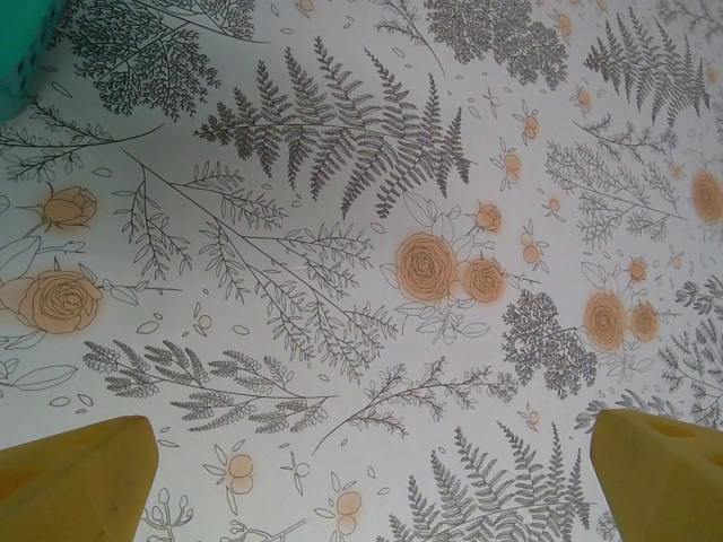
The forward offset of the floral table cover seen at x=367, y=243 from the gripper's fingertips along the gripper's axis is 6.0 inches.
